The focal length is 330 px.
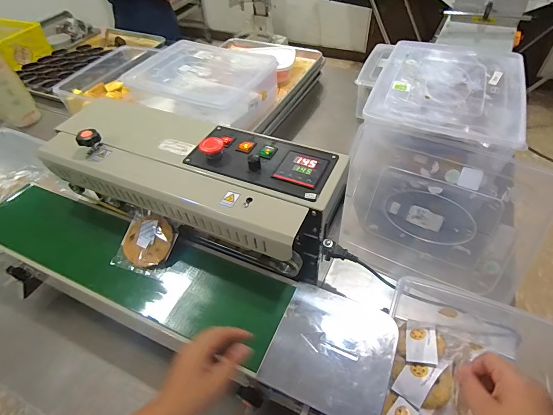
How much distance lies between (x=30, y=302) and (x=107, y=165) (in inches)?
13.78

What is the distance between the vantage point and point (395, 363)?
1.790 ft

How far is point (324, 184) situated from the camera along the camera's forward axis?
0.495 metres

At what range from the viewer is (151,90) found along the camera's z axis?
0.975 m

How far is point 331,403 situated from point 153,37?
1.600 m

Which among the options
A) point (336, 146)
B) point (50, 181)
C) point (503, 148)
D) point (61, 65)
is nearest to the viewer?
point (503, 148)

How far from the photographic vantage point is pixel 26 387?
1.779 feet

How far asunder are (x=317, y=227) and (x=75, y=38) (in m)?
1.686

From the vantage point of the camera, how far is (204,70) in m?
0.941

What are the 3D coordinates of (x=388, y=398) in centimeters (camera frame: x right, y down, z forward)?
(17.6, 29.9, 51.6)

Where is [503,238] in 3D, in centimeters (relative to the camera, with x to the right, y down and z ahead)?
(39.9, 5.5, 57.9)

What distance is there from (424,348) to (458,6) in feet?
5.801

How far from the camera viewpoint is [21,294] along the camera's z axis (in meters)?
0.638

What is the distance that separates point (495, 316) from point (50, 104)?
1.488m

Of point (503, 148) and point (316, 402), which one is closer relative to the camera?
point (316, 402)

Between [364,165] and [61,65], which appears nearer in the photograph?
[364,165]

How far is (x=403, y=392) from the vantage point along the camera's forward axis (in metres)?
0.512

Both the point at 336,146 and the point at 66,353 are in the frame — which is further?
the point at 336,146

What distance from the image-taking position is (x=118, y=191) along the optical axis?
557mm

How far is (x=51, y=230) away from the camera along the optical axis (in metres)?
0.661

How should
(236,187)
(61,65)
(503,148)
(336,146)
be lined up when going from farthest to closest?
(61,65)
(336,146)
(503,148)
(236,187)

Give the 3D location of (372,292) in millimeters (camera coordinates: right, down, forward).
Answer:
(193, 171, 661)

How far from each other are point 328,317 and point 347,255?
166mm
